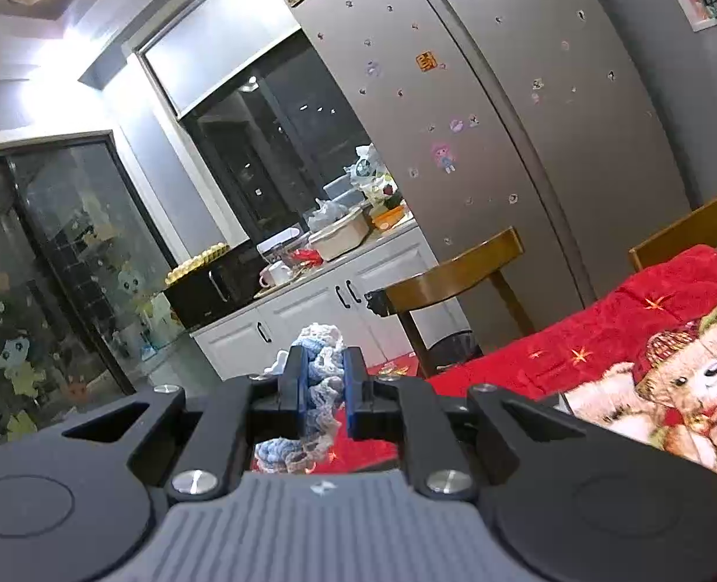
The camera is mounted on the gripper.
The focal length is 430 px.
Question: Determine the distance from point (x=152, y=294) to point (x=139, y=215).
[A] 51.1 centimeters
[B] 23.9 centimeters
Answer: [A] 51.1 centimeters

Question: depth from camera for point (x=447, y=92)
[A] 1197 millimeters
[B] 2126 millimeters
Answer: [A] 1197 millimeters

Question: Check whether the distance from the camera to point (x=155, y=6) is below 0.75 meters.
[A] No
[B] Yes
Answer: [A] No

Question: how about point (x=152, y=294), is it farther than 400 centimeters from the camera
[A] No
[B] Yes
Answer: [A] No

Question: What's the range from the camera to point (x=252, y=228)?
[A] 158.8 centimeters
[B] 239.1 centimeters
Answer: [B] 239.1 centimeters

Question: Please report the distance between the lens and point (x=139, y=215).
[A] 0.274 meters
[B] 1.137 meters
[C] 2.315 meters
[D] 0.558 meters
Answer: [C] 2.315 meters

